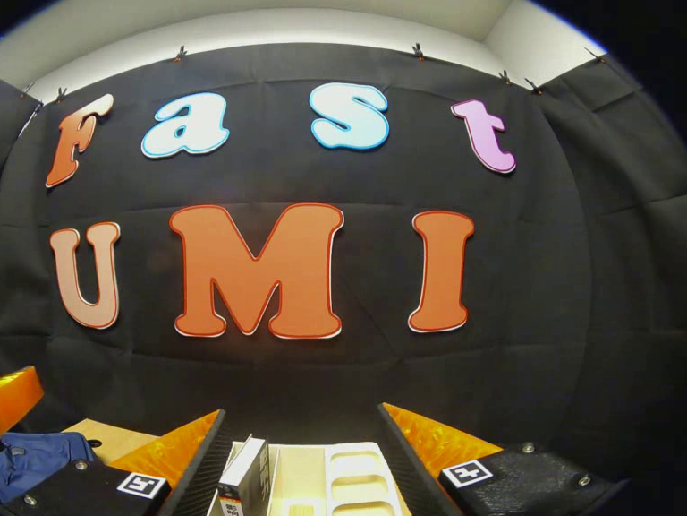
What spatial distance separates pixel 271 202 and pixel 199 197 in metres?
0.161

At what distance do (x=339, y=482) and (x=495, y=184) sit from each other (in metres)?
0.776

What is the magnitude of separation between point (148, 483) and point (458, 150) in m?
0.779

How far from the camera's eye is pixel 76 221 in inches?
19.32

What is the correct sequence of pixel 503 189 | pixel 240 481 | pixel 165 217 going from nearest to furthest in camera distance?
pixel 240 481
pixel 165 217
pixel 503 189

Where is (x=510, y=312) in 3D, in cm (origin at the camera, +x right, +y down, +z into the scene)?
(43.4, 13.9, 63.2)

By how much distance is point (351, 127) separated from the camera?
59.9 cm

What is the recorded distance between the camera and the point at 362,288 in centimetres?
58.5

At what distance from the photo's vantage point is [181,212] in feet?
1.760

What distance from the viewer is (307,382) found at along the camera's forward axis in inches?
22.80

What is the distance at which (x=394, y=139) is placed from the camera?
1.988 ft

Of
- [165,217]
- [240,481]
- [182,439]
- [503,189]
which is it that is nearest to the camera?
[182,439]

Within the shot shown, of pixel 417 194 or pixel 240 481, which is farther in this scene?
pixel 417 194

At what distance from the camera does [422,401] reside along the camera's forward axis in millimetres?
618

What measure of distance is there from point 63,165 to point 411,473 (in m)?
0.993

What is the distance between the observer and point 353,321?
1.916 feet

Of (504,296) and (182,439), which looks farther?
(504,296)

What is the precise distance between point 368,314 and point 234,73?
2.544ft

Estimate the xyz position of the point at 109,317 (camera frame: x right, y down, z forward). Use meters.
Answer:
(-0.561, 0.154, 0.511)

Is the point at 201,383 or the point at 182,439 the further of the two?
the point at 201,383

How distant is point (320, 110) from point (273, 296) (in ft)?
1.623

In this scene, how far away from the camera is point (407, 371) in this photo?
23.85 inches

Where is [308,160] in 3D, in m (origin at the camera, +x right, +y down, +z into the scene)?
(-0.067, -0.236, 0.578)
